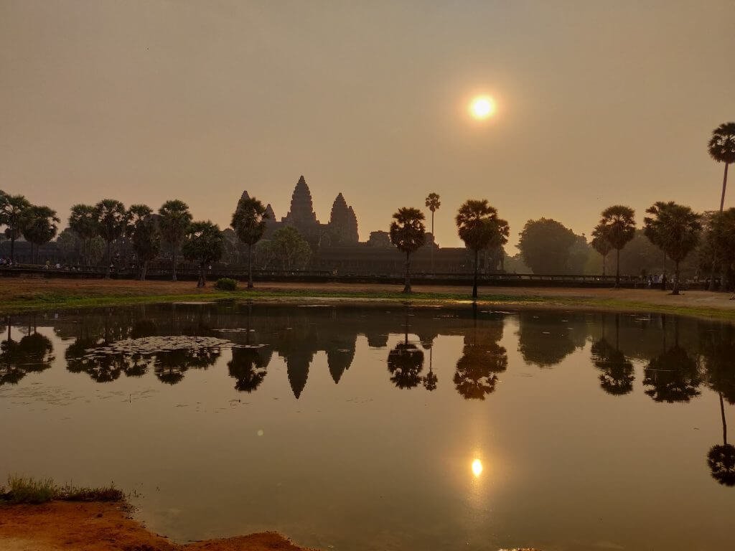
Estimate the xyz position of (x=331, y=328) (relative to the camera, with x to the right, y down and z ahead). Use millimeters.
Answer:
(-1742, 2622, 25234)

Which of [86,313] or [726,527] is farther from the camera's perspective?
[86,313]

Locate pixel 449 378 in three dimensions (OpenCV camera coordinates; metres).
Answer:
(2.29, 2.86, 14.31)

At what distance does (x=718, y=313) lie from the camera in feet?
120

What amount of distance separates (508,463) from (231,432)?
4803 mm

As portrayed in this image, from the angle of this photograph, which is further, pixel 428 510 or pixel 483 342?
pixel 483 342

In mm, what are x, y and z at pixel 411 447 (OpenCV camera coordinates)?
(751, 2923, 8750)

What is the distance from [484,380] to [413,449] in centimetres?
611

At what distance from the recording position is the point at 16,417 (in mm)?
9852

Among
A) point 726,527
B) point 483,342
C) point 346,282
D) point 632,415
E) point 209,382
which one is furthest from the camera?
point 346,282

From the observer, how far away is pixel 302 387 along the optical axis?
42.4 ft

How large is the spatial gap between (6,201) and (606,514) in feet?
307

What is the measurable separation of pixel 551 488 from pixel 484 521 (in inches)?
59.8

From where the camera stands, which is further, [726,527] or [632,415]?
[632,415]

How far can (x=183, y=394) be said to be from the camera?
11.8m

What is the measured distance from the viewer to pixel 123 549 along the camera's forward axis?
5285mm

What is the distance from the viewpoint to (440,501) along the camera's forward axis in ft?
21.8

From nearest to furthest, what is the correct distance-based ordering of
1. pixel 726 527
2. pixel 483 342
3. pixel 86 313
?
1. pixel 726 527
2. pixel 483 342
3. pixel 86 313

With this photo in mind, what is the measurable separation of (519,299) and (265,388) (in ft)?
142

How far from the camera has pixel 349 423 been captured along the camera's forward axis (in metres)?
10.0

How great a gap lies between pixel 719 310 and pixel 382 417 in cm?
3875

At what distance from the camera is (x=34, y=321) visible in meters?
26.1

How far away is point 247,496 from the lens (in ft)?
22.0
